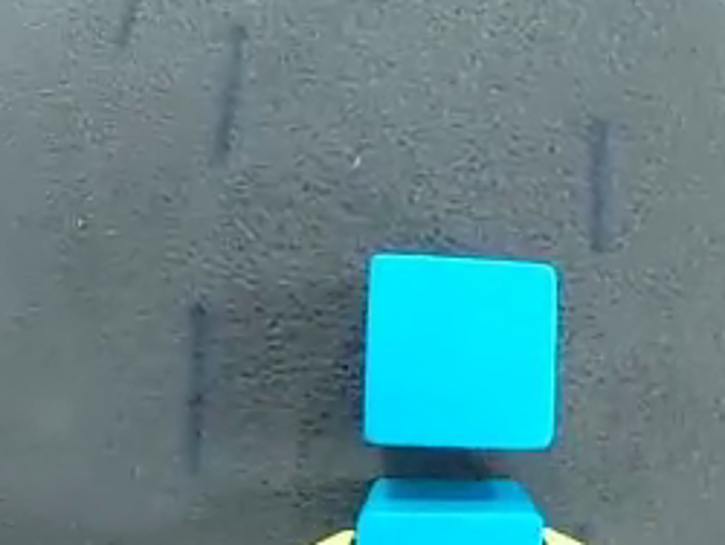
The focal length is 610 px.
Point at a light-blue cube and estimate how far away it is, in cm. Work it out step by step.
Position in the image: (459, 326)
Opposite edges: (366, 350), (554, 355)
Size in the image = √((554 − 366)² + (355 − 350)²) = 188 px
Actual size ≈ 2.9 cm
Depth = focal length × actual size ÷ size in the image = 610 × 2.9 ÷ 188 = 9.4 cm
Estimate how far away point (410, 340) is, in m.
0.09
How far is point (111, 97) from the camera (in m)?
0.12
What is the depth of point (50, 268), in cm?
12.0
